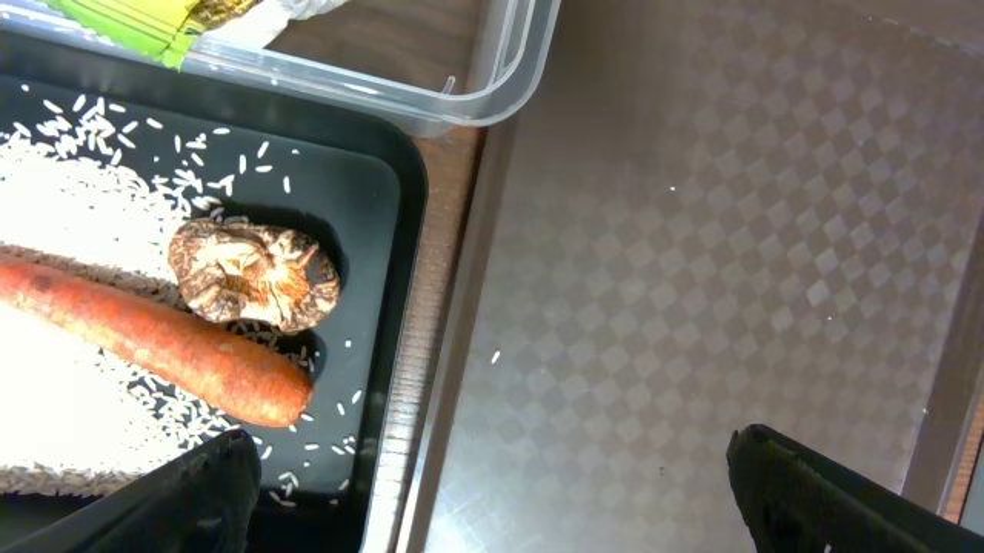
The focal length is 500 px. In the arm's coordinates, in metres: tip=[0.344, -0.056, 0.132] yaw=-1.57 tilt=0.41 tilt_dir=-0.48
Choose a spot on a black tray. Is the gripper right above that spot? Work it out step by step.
Black tray: at (397, 231)
Going straight down, the gripper lands at: (433, 323)
Offset right in the picture ≈ -0.016 m
Offset up in the picture ≈ 0.042 m
Picture right, in the arm's axes = (cos(yaw), sin(yaw)) = (cos(-1.57), sin(-1.57)) = (0.001, -1.000)
Picture up, in the arm's axes = (-sin(yaw), cos(yaw)) = (1.000, 0.001)
Move = offset right * picture right + offset up * picture up = -0.016 * (0.001, -1.000) + 0.042 * (1.000, 0.001) = (0.042, 0.016) m
Goal = tip + move = (0.344, -0.056) + (0.042, 0.016) = (0.386, -0.040) m
Length of the move = sqrt(0.042^2 + 0.016^2) = 0.045 m
Lined up (within 0.02 m)? 0.045 >= 0.02, so no
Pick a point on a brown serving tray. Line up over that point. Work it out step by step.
Brown serving tray: at (708, 277)
Going straight down, the gripper lands at: (433, 323)
Offset right in the picture ≈ 0.138 m
Offset up in the picture ≈ 0.021 m
Picture right, in the arm's axes = (cos(yaw), sin(yaw)) = (cos(-1.57), sin(-1.57)) = (0.001, -1.000)
Picture up, in the arm's axes = (-sin(yaw), cos(yaw)) = (1.000, 0.001)
Move = offset right * picture right + offset up * picture up = 0.138 * (0.001, -1.000) + 0.021 * (1.000, 0.001) = (0.021, -0.138) m
Goal = tip + move = (0.344, -0.056) + (0.021, -0.138) = (0.365, -0.194) m
Length of the move = sqrt(0.021^2 + (-0.138)^2) = 0.140 m
Lined up before moving (within 0.02 m)? 0.140 >= 0.02, so no
